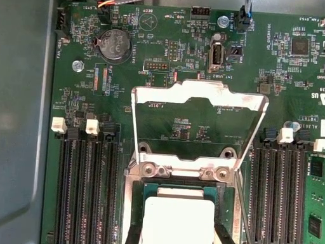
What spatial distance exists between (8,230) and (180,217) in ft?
0.305

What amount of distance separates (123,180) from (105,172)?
0.012 m

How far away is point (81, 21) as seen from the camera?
0.557 feet

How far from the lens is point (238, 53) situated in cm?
15.8

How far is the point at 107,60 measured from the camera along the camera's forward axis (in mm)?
165

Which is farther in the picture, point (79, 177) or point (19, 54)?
point (79, 177)

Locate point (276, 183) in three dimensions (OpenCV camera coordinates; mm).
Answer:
(72, 39, 157)

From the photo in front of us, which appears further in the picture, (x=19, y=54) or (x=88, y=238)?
(x=88, y=238)

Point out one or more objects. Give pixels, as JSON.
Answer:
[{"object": "cpu cover", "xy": [196, 98]}]

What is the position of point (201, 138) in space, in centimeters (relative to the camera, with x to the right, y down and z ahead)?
(2.6, 1.1, 16.4)

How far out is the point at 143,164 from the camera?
0.513ft

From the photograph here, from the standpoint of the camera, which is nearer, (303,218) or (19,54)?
(19,54)

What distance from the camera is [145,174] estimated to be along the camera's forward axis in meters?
0.156

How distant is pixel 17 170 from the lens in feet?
0.448

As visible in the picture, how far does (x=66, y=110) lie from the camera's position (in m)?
0.166

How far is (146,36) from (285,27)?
0.093 meters

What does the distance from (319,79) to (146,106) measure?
11.6 centimetres

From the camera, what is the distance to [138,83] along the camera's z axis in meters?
0.166
